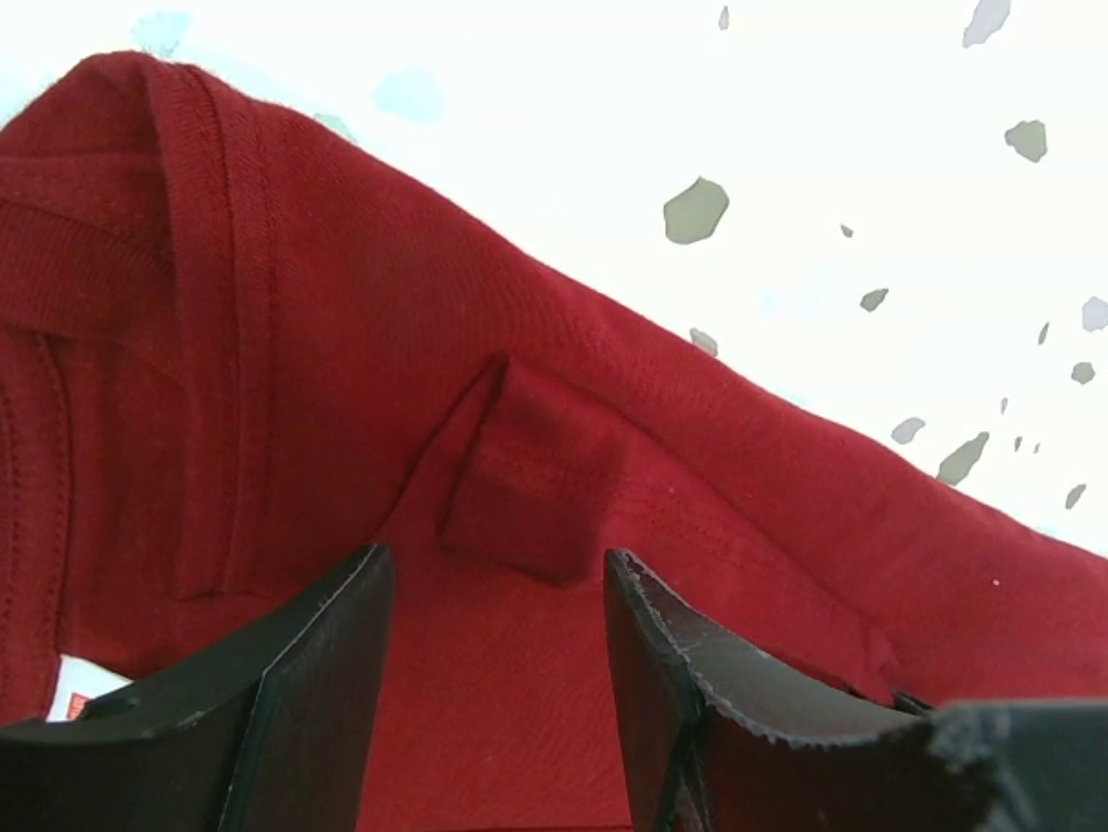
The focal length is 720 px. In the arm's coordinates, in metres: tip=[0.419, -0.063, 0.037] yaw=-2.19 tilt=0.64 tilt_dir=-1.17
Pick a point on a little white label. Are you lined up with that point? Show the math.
Little white label: at (86, 681)
Going straight down, the gripper lands at: (476, 538)
Error right in the picture ~ -0.081 m
Error up in the picture ~ -0.023 m
Picture right, in the arm's axes = (cos(yaw), sin(yaw)) = (cos(-2.19), sin(-2.19)) = (-0.580, -0.814)
Picture up, in the arm's axes = (-sin(yaw), cos(yaw)) = (0.814, -0.580)
Move = error right * picture right + error up * picture up = -0.081 * (-0.580, -0.814) + (-0.023) * (0.814, -0.580) = (0.028, 0.079) m
Goal = tip + move = (0.419, -0.063) + (0.028, 0.079) = (0.447, 0.016) m
Distance to move = sqrt(0.028**2 + 0.079**2) = 0.084 m
Lined up (within 0.02 m)? 0.084 >= 0.02, so no
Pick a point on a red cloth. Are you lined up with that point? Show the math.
Red cloth: at (236, 355)
Going straight down, the gripper lands at: (476, 538)
Error right in the picture ~ -0.045 m
Error up in the picture ~ 0.045 m
Picture right, in the arm's axes = (cos(yaw), sin(yaw)) = (cos(-2.19), sin(-2.19)) = (-0.580, -0.814)
Picture up, in the arm's axes = (-sin(yaw), cos(yaw)) = (0.814, -0.580)
Move = error right * picture right + error up * picture up = -0.045 * (-0.580, -0.814) + 0.045 * (0.814, -0.580) = (0.063, 0.011) m
Goal = tip + move = (0.419, -0.063) + (0.063, 0.011) = (0.482, -0.052) m
Distance to move = sqrt(0.063**2 + 0.011**2) = 0.064 m
Lined up (within 0.02 m)? 0.064 >= 0.02, so no
